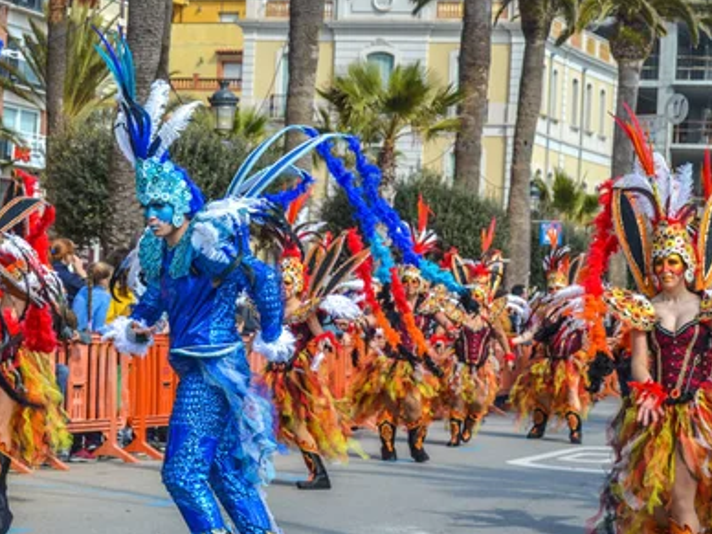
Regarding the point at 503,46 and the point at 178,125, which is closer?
the point at 178,125

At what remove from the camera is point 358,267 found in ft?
40.9

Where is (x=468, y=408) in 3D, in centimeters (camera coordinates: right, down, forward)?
(120, 150, 1816)

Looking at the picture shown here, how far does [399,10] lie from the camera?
197 feet

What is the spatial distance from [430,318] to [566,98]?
46959 mm

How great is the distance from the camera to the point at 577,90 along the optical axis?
64970 millimetres

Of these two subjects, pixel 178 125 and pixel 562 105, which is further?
pixel 562 105

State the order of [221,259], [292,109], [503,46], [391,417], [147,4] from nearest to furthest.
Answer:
[221,259], [391,417], [147,4], [292,109], [503,46]

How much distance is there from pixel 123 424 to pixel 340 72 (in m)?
44.1

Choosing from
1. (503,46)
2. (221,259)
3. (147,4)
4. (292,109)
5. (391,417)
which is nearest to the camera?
(221,259)

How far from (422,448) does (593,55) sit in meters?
52.0

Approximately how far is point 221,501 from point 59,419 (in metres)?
3.52

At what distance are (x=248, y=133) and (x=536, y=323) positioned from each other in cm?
2202

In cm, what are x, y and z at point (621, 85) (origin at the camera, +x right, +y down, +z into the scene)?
(652, -447, 4209)

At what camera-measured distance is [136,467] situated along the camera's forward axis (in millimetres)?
14604

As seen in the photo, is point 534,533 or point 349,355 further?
point 349,355

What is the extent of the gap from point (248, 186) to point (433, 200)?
2706 cm

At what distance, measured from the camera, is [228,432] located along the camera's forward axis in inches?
322

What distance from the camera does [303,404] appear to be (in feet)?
42.0

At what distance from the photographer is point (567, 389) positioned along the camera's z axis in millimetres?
19213

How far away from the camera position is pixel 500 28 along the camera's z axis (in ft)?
197

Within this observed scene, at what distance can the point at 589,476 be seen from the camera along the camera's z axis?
606 inches

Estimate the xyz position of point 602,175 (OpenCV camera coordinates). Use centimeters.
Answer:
(996, -371, 6911)
